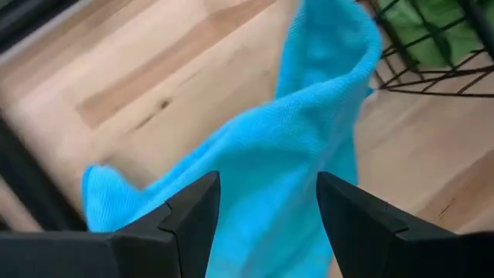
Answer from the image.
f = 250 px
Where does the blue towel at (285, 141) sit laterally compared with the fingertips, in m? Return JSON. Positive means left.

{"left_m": -0.012}

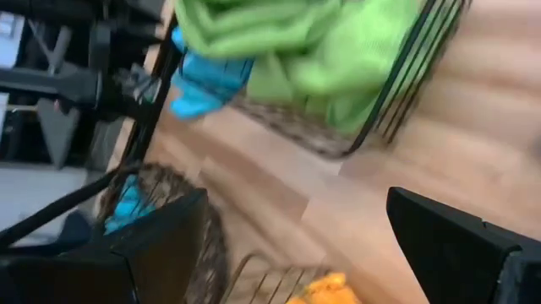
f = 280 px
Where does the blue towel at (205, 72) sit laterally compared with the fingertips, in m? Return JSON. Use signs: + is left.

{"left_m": 0.113}

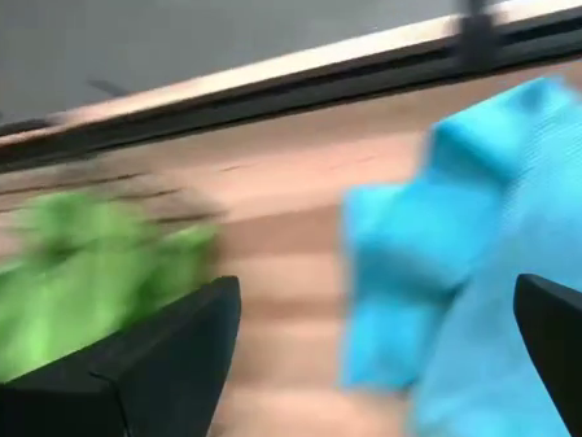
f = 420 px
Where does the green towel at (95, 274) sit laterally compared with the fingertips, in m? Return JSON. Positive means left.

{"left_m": 0.156}

